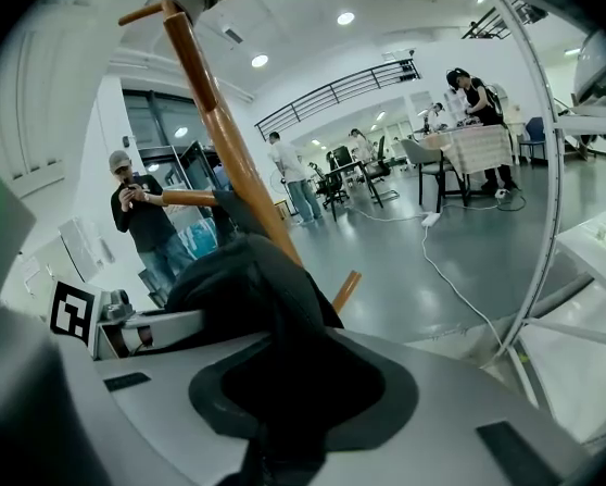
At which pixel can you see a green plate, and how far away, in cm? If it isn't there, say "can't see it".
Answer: can't see it
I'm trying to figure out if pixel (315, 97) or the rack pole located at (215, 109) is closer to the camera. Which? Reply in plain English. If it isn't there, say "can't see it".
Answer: Of pixel (315, 97) and the rack pole located at (215, 109), nearest the camera position is the rack pole located at (215, 109).
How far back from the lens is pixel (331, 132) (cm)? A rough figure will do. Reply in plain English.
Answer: The z-distance from the camera to pixel (331, 132) is 492 cm.
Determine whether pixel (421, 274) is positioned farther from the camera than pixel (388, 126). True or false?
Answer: False
